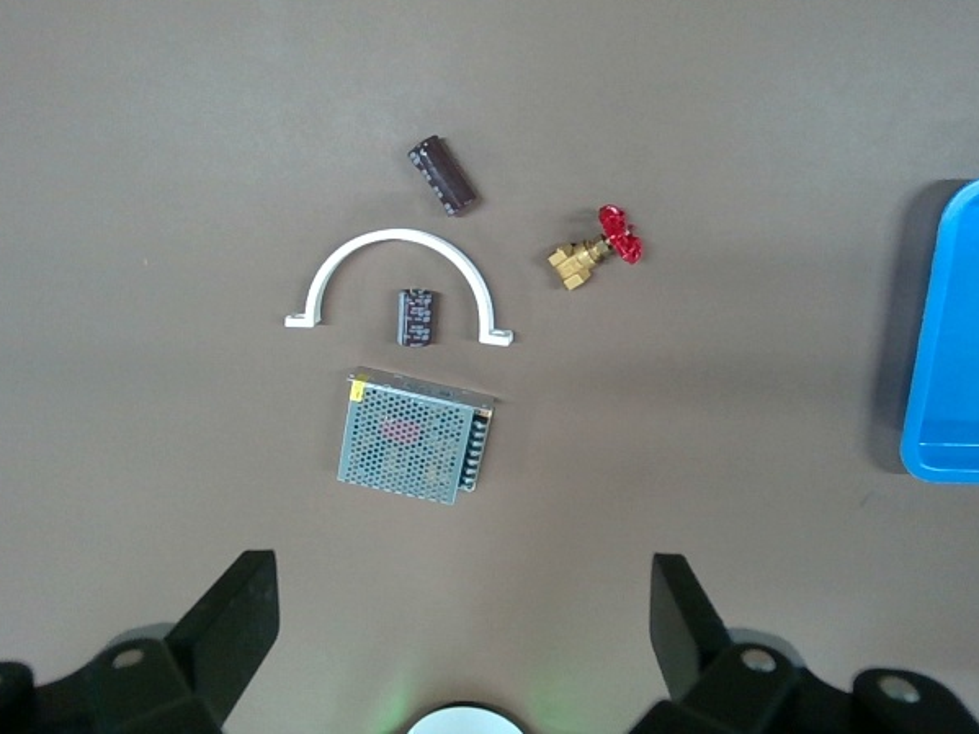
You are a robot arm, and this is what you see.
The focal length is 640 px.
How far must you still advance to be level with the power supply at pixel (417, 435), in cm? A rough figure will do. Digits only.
40

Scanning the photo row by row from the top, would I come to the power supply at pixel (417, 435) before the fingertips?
yes

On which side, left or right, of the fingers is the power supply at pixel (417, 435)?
left

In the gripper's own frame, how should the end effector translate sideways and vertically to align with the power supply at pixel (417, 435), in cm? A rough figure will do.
left 7, down 5

